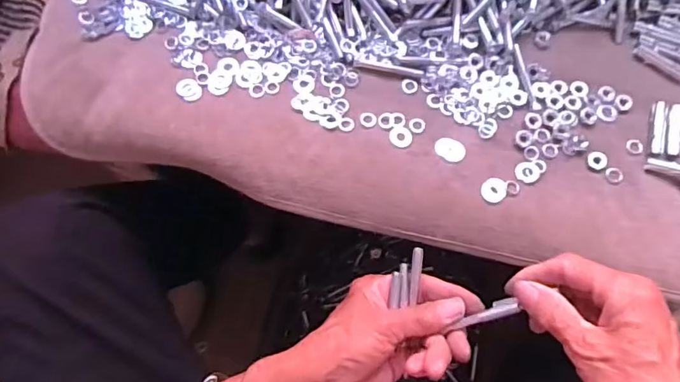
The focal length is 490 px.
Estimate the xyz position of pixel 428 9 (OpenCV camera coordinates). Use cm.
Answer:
(7.4, -15.1, 41.2)

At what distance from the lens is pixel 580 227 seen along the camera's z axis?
0.37 meters

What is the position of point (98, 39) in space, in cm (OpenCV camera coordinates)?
(-19.8, -12.4, 40.5)

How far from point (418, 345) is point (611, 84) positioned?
10.31 inches

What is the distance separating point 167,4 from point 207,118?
0.11 metres

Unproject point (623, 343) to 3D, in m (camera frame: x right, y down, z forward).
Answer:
(0.153, 0.082, 0.267)

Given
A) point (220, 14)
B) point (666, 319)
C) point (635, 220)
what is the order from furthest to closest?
1. point (220, 14)
2. point (635, 220)
3. point (666, 319)

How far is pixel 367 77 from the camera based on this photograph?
15.81 inches

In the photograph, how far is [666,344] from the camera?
0.26m

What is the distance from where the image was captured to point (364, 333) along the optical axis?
321 mm

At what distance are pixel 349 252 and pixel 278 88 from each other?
14.22 inches

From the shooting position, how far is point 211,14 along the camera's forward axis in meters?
0.41

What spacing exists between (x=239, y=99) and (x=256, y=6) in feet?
0.27

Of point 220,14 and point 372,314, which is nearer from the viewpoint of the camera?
point 372,314

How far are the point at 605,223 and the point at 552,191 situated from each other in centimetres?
4.4

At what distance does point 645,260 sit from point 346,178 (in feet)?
0.74

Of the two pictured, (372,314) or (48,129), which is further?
(48,129)

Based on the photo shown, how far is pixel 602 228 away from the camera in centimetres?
36.9

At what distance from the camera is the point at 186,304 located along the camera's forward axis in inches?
28.16

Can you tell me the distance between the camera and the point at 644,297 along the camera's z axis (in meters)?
0.27

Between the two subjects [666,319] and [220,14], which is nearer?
[666,319]

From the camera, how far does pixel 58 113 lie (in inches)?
15.36

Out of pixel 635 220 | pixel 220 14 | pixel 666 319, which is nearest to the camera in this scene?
pixel 666 319
